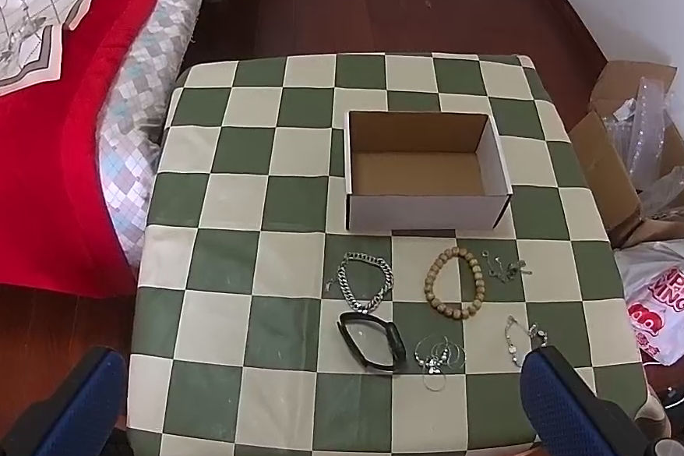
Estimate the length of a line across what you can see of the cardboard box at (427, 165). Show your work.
Physical size: about 14.1 cm
Opposite edges: (426, 112), (429, 231)
Size in pixels = sqrt((429 - 426)^2 + (231 - 112)^2) = 119 px
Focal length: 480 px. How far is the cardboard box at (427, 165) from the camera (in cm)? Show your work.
Depth = focal length * physical size / size in pixels = 480 * 14.1 / 119 = 56.9 cm
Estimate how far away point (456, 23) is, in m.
1.45
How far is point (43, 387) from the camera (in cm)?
83.7
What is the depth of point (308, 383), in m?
0.44
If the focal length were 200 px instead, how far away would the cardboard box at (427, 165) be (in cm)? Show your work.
Depth = focal length * physical size / size in pixels = 200 * 14.1 / 119 = 23.7 cm
